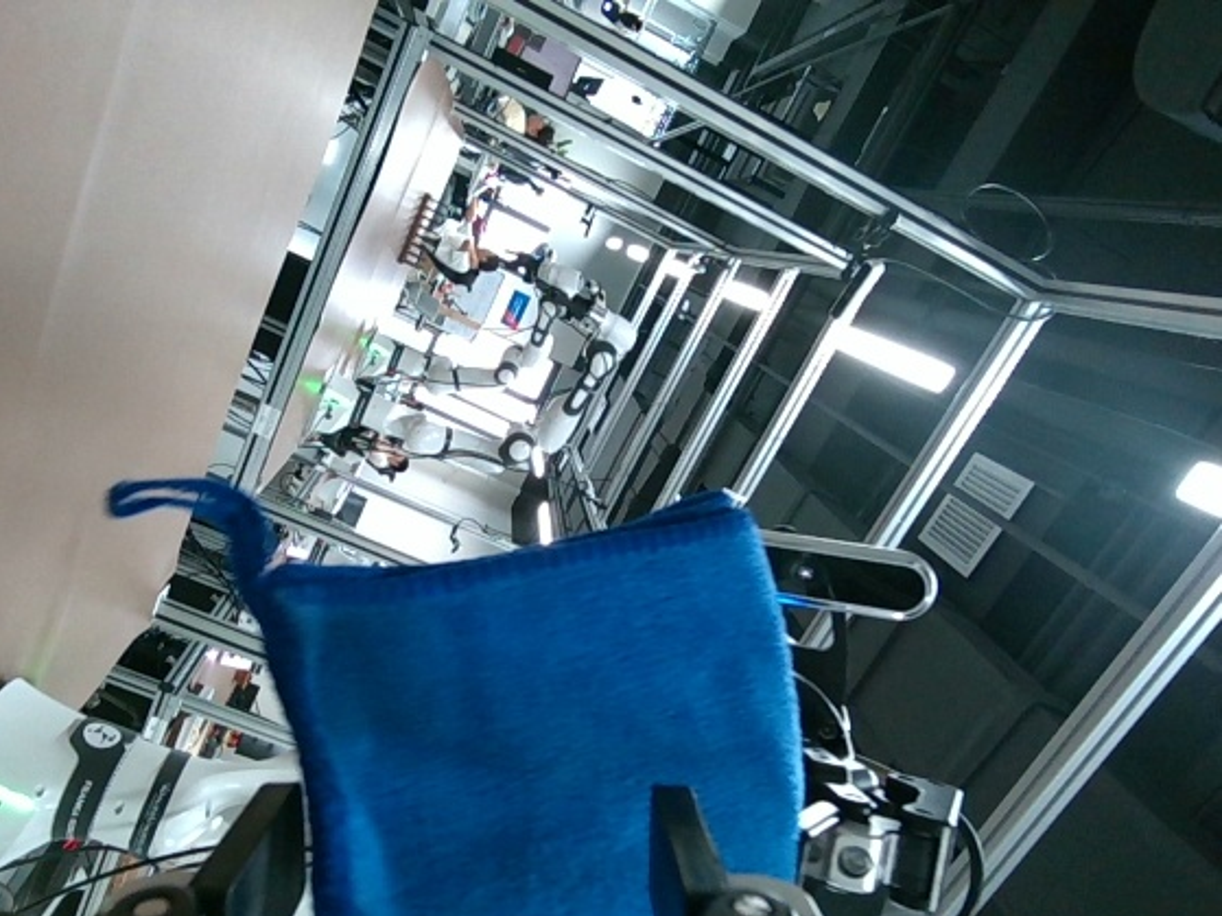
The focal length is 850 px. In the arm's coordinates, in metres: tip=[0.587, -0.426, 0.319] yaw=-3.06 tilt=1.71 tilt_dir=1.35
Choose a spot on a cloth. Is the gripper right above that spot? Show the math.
Cloth: at (545, 746)
Spot straight below the gripper: (476, 854)
Offset right in the image ≈ 0.022 m
Offset up in the image ≈ -0.010 m, ignoring height (the point only appears above the landing spot because of the viewpoint)
Image right, in the arm's axes = (cos(yaw), sin(yaw)) = (cos(-3.06), sin(-3.06)) = (-0.997, -0.082)
Image up, in the arm's axes = (-sin(yaw), cos(yaw)) = (0.082, -0.997)
Move = offset right × image right + offset up × image up = 0.022 × (-0.997, -0.082) + (-0.010) × (0.082, -0.997) = (-0.023, 0.008) m
Goal = tip + move = (0.587, -0.426) + (-0.023, 0.008) = (0.564, -0.418) m
Length of the move = √((-0.023)² + 0.008²) = 0.024 m
Lined up (within 0.02 m)? 0.024 ≥ 0.02, so no
